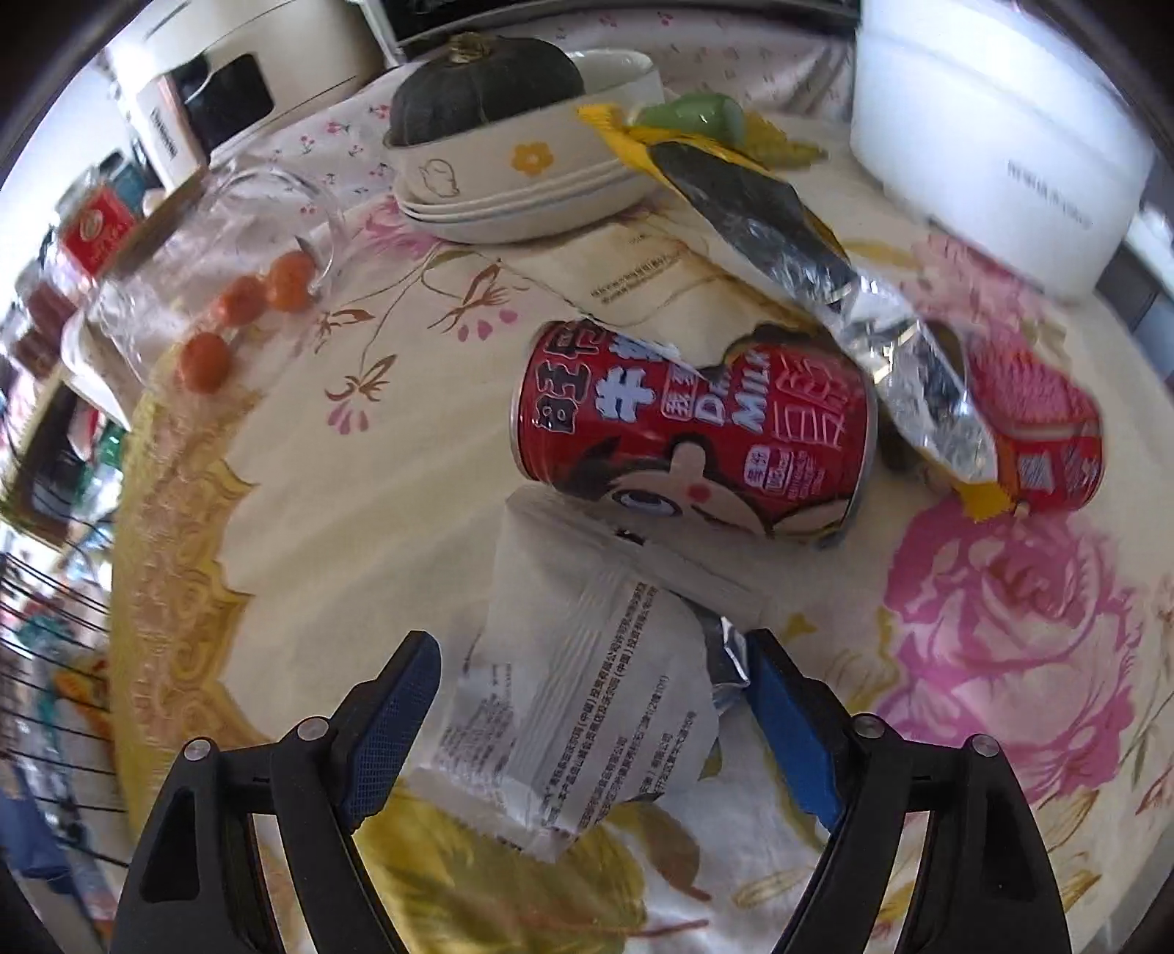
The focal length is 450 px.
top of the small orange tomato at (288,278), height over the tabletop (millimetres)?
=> About 32 millimetres.
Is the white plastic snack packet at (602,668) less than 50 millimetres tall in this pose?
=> Yes.
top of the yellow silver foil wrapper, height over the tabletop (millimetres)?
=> About 85 millimetres.
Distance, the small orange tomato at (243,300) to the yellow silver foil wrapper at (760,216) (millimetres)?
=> About 309 millimetres.
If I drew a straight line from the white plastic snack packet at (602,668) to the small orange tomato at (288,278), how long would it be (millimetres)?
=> About 267 millimetres.
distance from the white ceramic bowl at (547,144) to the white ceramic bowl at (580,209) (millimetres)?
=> About 38 millimetres.
